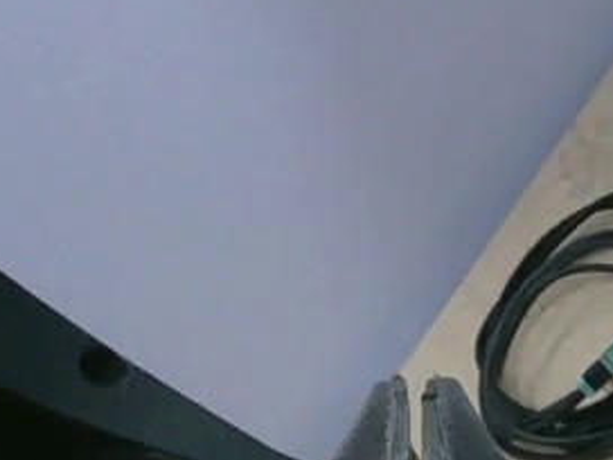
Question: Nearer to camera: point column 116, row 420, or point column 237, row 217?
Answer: point column 116, row 420

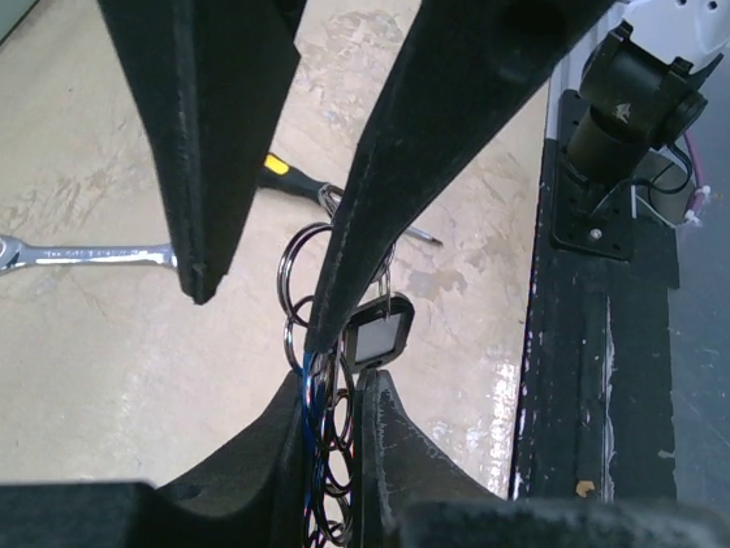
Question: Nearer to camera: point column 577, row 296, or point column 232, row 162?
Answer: point column 232, row 162

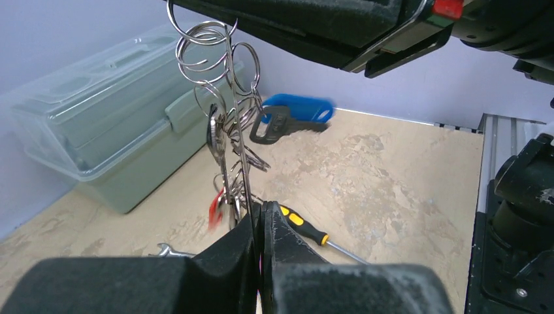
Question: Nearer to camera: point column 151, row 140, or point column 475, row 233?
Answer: point column 475, row 233

